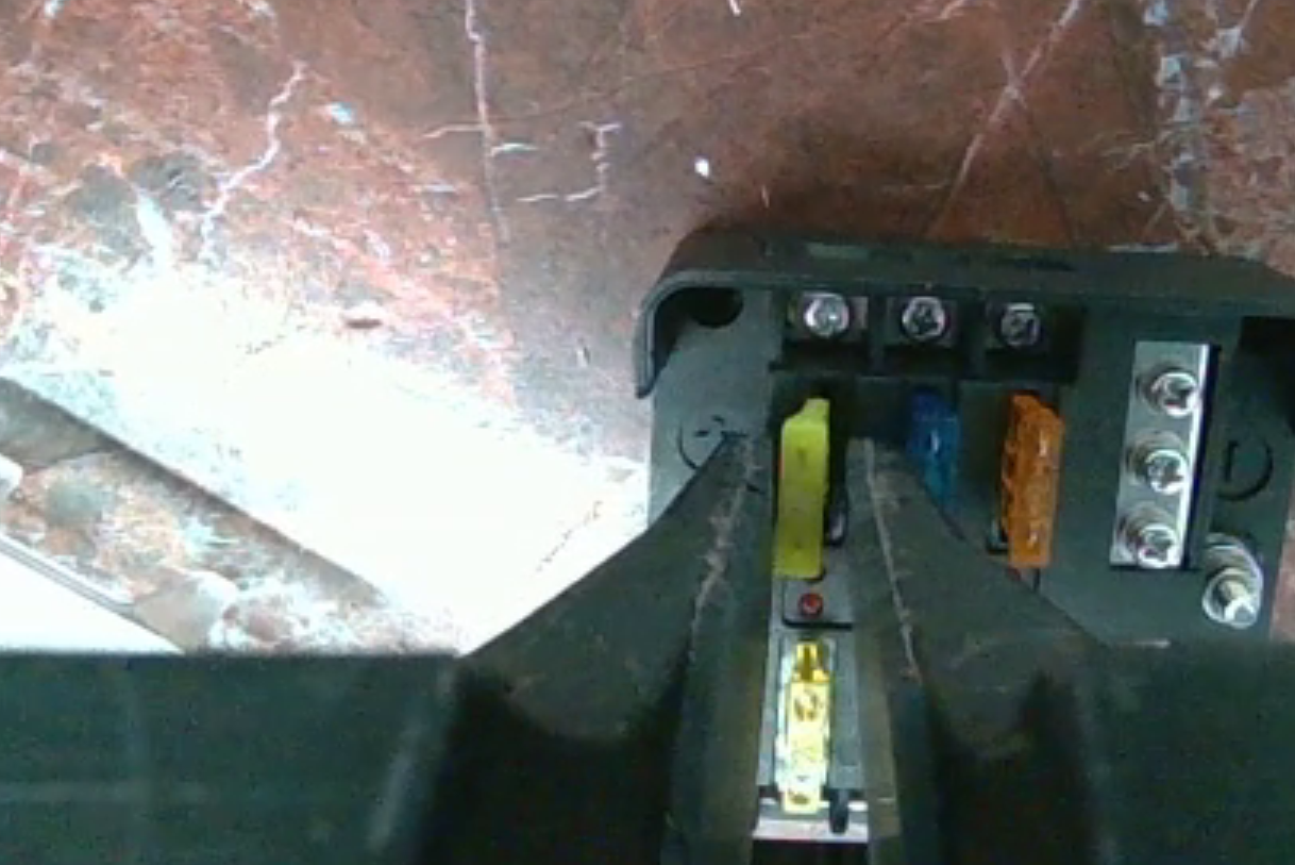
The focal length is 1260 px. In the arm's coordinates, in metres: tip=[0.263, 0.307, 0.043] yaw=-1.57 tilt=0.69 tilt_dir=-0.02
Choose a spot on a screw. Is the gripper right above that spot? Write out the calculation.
Screw: at (926, 317)
Spot straight below the gripper: (771, 461)
Gap right in the image ≈ 0.019 m
Gap up in the image ≈ 0.016 m
Image right, in the arm's axes = (cos(yaw), sin(yaw)) = (cos(-1.57), sin(-1.57)) = (0.001, -1.000)
Image up, in the arm's axes = (-sin(yaw), cos(yaw)) = (1.000, 0.001)
Move = gap right × image right + gap up × image up = 0.019 × (0.001, -1.000) + 0.016 × (1.000, 0.001) = (0.016, -0.019) m
Target = tip + move = (0.263, 0.307) + (0.016, -0.019) = (0.279, 0.288) m
Length of the move = √(0.016² + (-0.019)²) = 0.025 m
Lined up (within 0.02 m)? 0.025 ≥ 0.02, so no
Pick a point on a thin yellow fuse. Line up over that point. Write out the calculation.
Thin yellow fuse: at (805, 435)
Spot straight below the gripper: (771, 461)
Gap right in the image ≈ 0.004 m
Gap up in the image ≈ 0.004 m
Image right, in the arm's axes = (cos(yaw), sin(yaw)) = (cos(-1.57), sin(-1.57)) = (0.001, -1.000)
Image up, in the arm's axes = (-sin(yaw), cos(yaw)) = (1.000, 0.001)
Move = gap right × image right + gap up × image up = 0.004 × (0.001, -1.000) + 0.004 × (1.000, 0.001) = (0.004, -0.004) m
Target = tip + move = (0.263, 0.307) + (0.004, -0.004) = (0.267, 0.303) m
Length of the move = √(0.004² + (-0.004)²) = 0.006 m
Lined up to begin with (within 0.02 m)? 0.006 < 0.02, so yes
